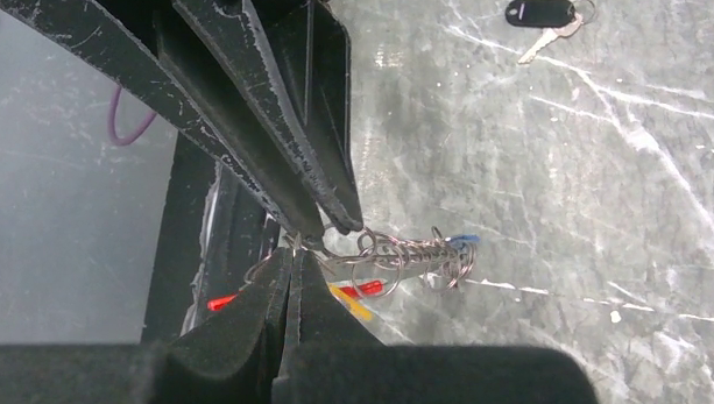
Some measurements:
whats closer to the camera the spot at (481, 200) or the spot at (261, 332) The spot at (261, 332)
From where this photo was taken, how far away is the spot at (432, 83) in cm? 41.2 cm
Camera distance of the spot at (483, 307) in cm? 37.6 cm
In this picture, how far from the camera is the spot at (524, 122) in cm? 38.7 cm
